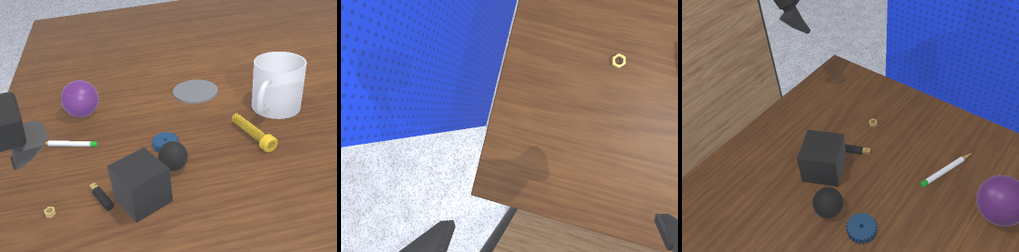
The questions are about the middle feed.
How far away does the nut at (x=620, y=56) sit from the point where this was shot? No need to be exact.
I'd estimate 27 cm.

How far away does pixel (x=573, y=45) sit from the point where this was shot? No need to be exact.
I'd estimate 28 cm.

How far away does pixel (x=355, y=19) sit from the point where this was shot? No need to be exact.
I'd estimate 38 cm.

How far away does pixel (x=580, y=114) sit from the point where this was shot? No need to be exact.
I'd estimate 28 cm.

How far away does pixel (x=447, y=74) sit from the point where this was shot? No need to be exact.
I'd estimate 65 cm.

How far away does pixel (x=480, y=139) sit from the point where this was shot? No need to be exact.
I'd estimate 104 cm.

